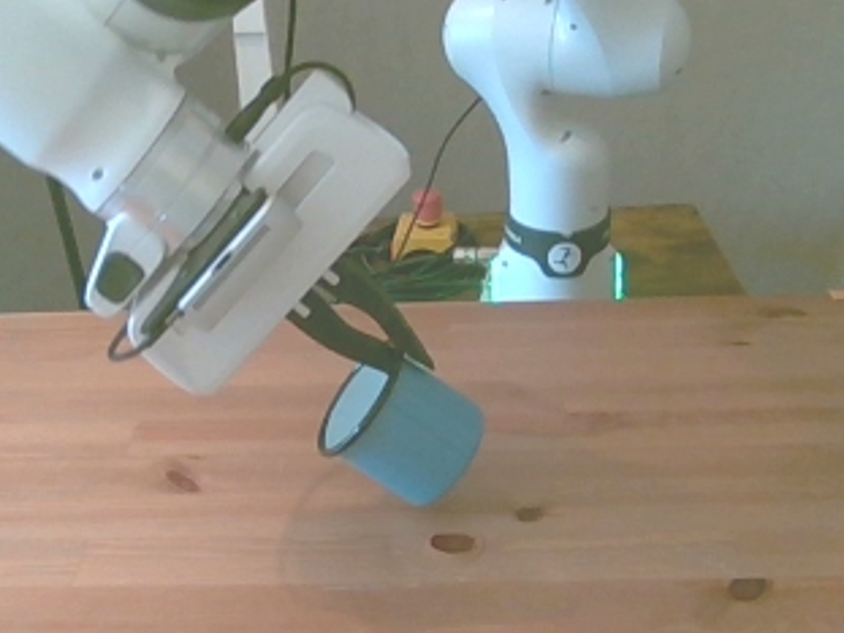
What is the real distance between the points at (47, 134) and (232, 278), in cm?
13.3
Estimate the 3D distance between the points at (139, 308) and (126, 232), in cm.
5.3
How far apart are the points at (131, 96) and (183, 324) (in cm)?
14.2
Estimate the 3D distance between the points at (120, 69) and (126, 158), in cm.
4.8
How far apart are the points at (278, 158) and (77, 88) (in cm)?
11.4
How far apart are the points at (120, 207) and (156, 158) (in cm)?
3.5
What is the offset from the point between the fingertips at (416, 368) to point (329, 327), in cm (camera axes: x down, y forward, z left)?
-2.5, -3.3, 5.5
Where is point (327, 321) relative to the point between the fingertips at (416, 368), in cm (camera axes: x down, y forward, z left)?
-2.8, -3.5, 5.6
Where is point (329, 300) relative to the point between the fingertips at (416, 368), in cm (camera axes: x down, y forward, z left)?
-4.1, -4.2, 5.4
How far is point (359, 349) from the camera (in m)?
0.671
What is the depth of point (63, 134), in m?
0.555
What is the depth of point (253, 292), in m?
0.636
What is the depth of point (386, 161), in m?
0.607
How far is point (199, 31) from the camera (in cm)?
56.3
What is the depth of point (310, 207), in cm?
61.5
